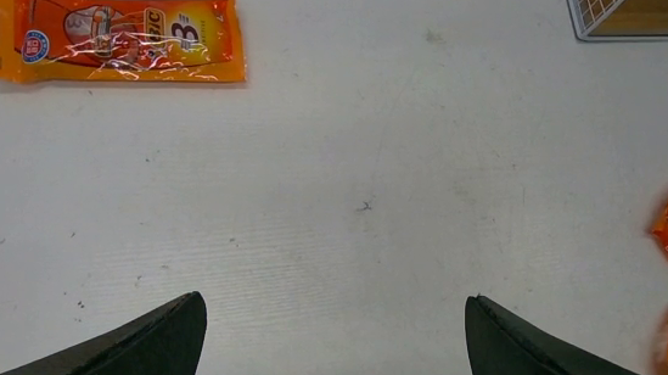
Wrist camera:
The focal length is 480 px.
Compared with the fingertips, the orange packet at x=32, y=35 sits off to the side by 229 millimetres left.
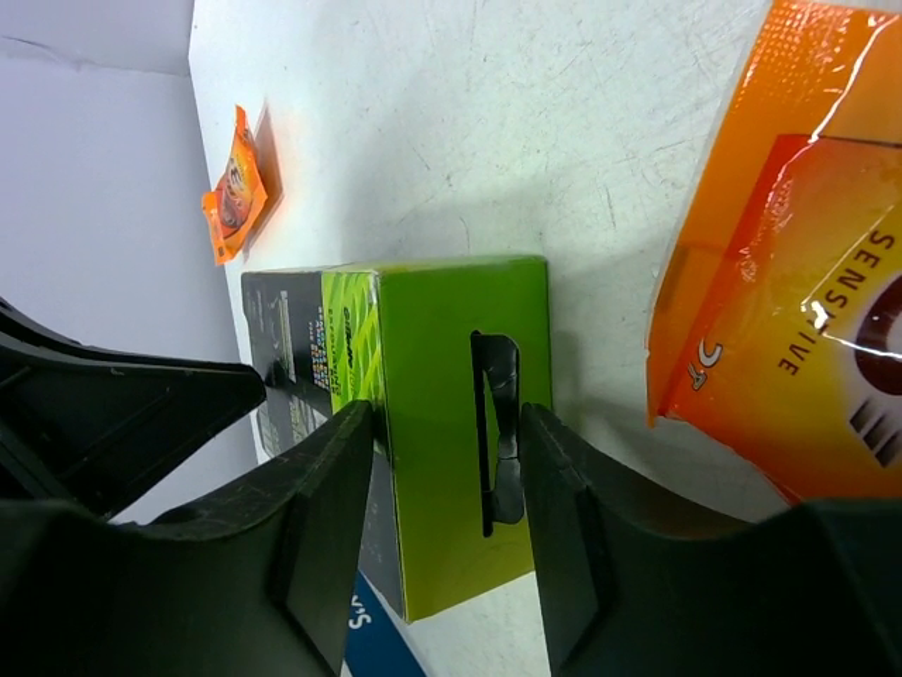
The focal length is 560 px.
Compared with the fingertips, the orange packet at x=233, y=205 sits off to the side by 176 millimetres left.
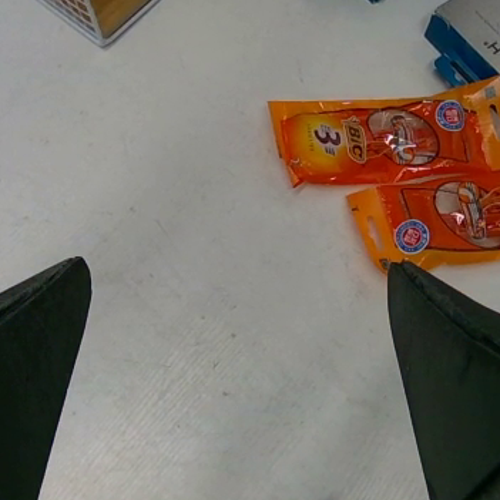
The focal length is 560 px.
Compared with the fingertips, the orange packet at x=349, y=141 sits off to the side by 71 millimetres right.
